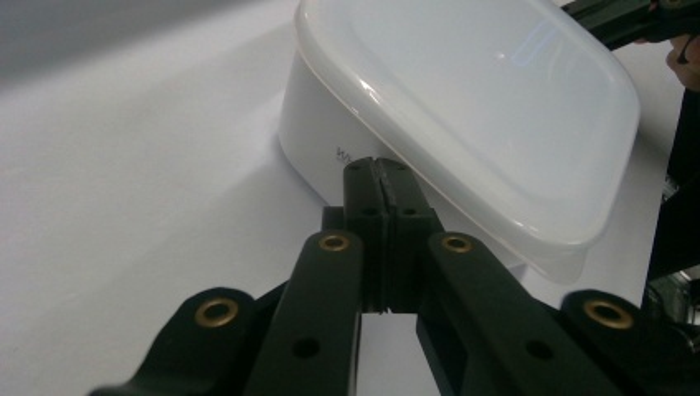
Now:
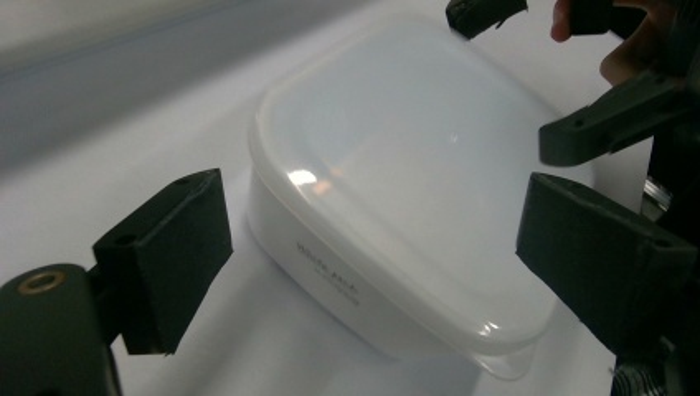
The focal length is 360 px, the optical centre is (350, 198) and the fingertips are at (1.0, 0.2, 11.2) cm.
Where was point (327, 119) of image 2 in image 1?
[376, 16]
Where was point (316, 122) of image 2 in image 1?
[365, 17]
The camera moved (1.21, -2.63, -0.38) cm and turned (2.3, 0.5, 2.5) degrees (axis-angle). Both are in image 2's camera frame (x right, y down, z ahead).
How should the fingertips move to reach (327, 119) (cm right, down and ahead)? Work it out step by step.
In image 1: (376, 16)
Lens distortion: small
Without the rotation = (376, 16) rotated by (-2.3, -0.5, -2.5) degrees = (365, 33)
Shift in y = 33 - 119 = -86 px
Pixels from centre = 33 - 198 = -165 px
Depth = (focal length * move down - pixels from centre * move ahead) / shift = (360 * (-2.63) - (-165) * (-0.38)) / (-86) = (-946.8 - 62.7) / (-86) = -1009.5 / (-86) = 11.7 cm
Right of the camera = (x - centre x) * depth / focal length = (327 - 350) * 11.7 / 360 = -0.7 cm
Down from the camera = (y - centre y) * depth / focal length = (119 - 198) * 11.7 / 360 = -2.6 cm
Offset = (right, down, depth) - fingertips = (-0.7, -2.6, 11.7) - (1.0, 0.2, 11.2) = (-1.7, -2.8, 0.5) cm
Between the fingers? no
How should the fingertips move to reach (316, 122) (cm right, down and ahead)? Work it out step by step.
In image 1: (365, 17)
Lens distortion: small
Without the rotation = (365, 17) rotated by (-2.3, -0.5, -2.5) degrees = (354, 34)
Shift in y = 34 - 122 = -88 px
Pixels from centre = 34 - 198 = -164 px
Depth = (focal length * move down - pixels from centre * move ahead) / shift = (360 * (-2.63) - (-164) * (-0.38)) / (-88) = (-946.8 - 62.32) / (-88) = -1009.12 / (-88) = 11.5 cm
Right of the camera = (x - centre x) * depth / focal length = (316 - 350) * 11.5 / 360 = -1.1 cm
Down from the camera = (y - centre y) * depth / focal length = (122 - 198) * 11.5 / 360 = -2.4 cm
Offset = (right, down, depth) - fingertips = (-1.1, -2.4, 11.5) - (1.0, 0.2, 11.2) = (-2.1, -2.6, 0.3) cm
Between the fingers? no
